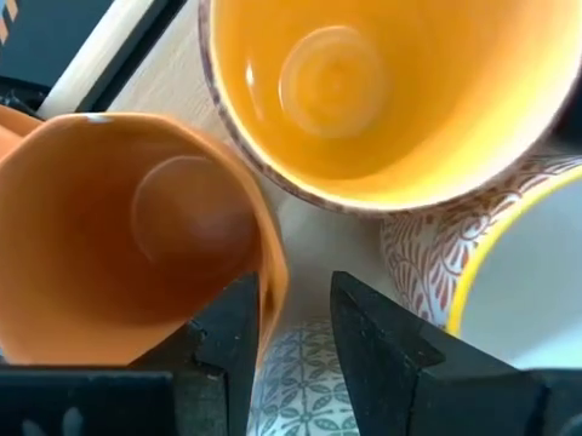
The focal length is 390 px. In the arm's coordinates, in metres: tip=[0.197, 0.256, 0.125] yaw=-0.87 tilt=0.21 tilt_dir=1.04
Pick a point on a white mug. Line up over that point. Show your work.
White mug: at (565, 279)
Where the gripper would land: (298, 233)
Offset right in the image: about 0.105 m
Offset up in the image: about -0.011 m
Image right, in the arm's axes = (cos(yaw), sin(yaw)) = (cos(-0.87), sin(-0.87)) = (0.645, -0.764)
Image up, in the arm's axes = (-sin(yaw), cos(yaw)) = (0.764, 0.645)
Move = offset right * image right + offset up * image up = 0.105 * (0.645, -0.764) + (-0.011) * (0.764, 0.645) = (0.059, -0.087) m
Target = tip + move = (0.197, 0.256) + (0.059, -0.087) = (0.256, 0.169) m
Length of the move = sqrt(0.059^2 + (-0.087)^2) = 0.105 m
Lined up before the move (within 0.02 m)? 0.105 >= 0.02, so no
